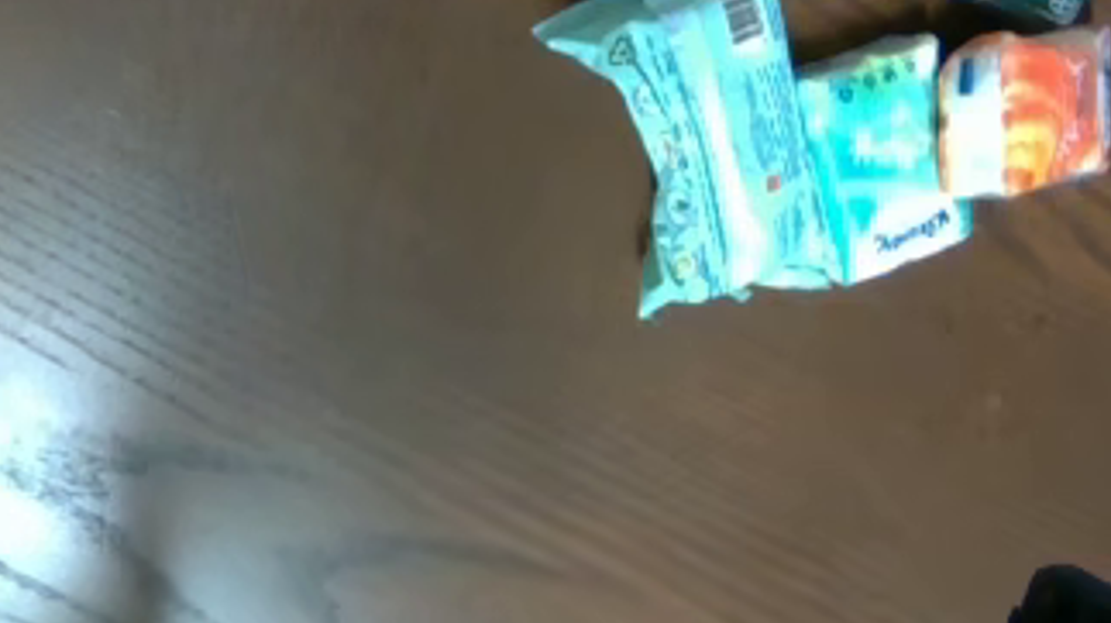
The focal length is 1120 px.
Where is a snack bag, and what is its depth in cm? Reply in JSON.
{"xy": [1026, 135], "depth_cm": 35.9}
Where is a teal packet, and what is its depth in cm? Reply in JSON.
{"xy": [675, 32], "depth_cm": 34.5}
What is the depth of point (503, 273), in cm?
38.7
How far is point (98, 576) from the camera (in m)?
0.381
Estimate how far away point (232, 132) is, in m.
0.361
